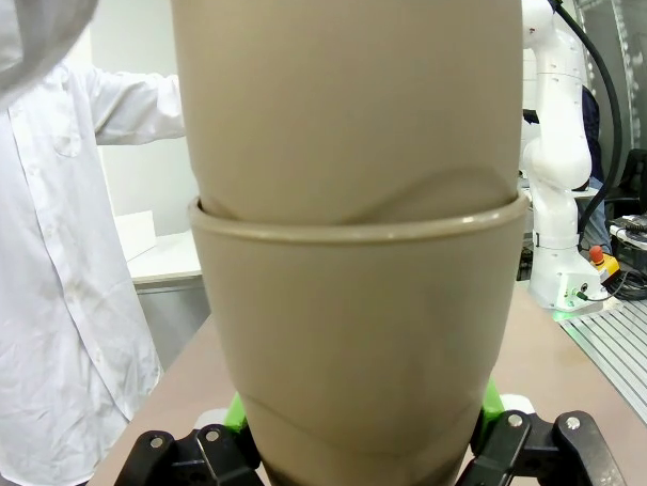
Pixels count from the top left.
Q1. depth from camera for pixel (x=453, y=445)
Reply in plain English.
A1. It's roughly 8.4 cm from the lens.

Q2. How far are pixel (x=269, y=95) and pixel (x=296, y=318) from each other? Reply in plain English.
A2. It comes to 3.5 cm.

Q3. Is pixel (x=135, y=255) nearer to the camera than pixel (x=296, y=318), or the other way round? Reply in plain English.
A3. Pixel (x=296, y=318) is nearer.

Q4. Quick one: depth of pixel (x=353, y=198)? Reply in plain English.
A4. About 5.6 cm.

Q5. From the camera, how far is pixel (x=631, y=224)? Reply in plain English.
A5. It's roughly 95.1 cm from the lens.

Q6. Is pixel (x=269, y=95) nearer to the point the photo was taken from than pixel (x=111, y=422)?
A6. Yes.

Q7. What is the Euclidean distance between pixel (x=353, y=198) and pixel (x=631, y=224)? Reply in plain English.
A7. Around 132.2 cm.

